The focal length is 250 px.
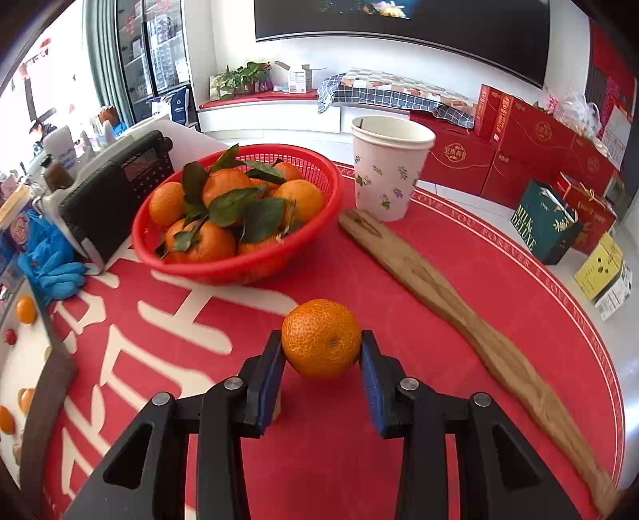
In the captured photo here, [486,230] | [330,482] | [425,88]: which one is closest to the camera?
[330,482]

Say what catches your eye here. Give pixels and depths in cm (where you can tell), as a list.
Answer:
- paper cup [389, 168]: 17.2 cm
- black radio [116, 192]
- loose tangerine [322, 338]: 9.7 cm
- long wooden paddle [459, 304]: 15.2 cm

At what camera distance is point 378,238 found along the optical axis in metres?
0.19

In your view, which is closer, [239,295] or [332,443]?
[332,443]

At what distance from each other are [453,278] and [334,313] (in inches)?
4.89

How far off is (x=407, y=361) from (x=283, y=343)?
8.0cm

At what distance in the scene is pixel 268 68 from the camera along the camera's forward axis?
1.23 m

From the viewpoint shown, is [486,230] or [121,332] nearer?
[121,332]

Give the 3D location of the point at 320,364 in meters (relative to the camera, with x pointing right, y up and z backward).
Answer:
(-0.001, -0.037, -0.097)

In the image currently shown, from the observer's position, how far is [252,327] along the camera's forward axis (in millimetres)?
154

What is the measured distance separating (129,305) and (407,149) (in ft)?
0.84

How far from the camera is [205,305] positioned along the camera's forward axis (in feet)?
0.54

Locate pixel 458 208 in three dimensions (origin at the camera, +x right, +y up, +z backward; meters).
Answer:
(0.152, 0.073, -0.239)

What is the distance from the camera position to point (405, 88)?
0.95 m

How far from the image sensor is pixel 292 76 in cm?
116.1

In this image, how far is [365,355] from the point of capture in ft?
0.32

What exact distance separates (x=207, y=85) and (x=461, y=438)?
7.118 ft

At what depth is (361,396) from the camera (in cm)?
12.6
